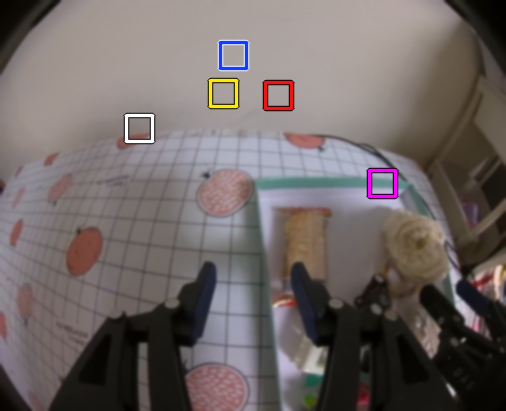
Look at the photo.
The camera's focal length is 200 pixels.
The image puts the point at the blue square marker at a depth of 0.21 m.
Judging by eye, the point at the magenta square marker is 0.21 m from the camera.
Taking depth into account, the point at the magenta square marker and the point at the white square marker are 0.42 m apart.
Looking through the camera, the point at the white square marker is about 0.31 m away.
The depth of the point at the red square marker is 0.27 m.
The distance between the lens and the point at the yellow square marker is 0.27 m.
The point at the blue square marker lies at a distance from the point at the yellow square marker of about 0.07 m.
